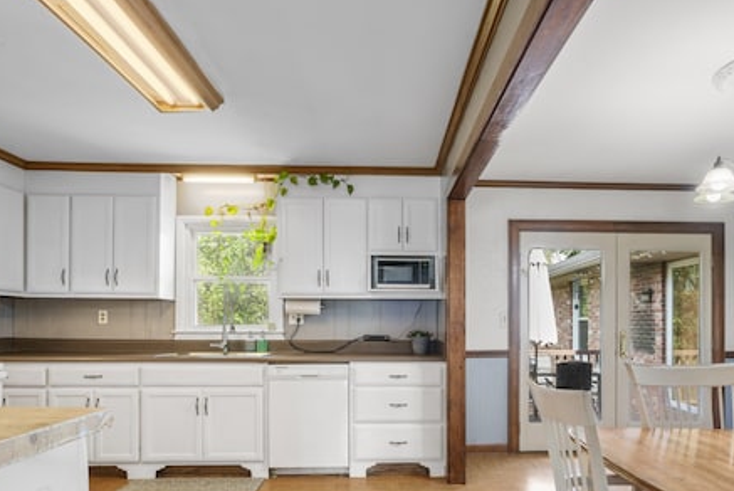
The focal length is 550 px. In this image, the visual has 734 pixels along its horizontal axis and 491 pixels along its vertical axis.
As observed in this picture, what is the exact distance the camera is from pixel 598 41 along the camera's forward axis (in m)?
2.38

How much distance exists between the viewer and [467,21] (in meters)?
2.31

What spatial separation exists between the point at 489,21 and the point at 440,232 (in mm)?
2234

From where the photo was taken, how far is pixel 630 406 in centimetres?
459

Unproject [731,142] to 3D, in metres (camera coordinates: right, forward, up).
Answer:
(2.45, 3.59, 0.69)

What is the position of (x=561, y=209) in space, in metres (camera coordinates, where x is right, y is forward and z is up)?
(1.72, 4.77, 0.31)

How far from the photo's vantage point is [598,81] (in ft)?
9.09

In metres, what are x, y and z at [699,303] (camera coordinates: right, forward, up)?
(2.96, 4.68, -0.51)

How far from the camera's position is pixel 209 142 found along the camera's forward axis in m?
3.97

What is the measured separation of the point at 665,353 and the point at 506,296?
5.04 feet

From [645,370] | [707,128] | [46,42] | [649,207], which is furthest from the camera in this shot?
[649,207]

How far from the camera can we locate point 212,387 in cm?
398

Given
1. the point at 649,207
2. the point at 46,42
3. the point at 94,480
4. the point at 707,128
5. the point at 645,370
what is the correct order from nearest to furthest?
the point at 645,370 < the point at 46,42 < the point at 707,128 < the point at 94,480 < the point at 649,207

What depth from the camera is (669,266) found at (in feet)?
15.8

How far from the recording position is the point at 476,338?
4660 millimetres

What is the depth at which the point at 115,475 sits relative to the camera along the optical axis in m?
4.09

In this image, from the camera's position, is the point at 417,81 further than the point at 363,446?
No

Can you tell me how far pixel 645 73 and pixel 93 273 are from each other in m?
3.98

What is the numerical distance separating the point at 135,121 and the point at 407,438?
2762 mm

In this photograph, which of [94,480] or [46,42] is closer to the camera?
[46,42]

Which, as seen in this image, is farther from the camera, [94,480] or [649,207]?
[649,207]

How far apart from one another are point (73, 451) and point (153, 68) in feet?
6.55

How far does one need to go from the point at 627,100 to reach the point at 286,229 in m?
2.58
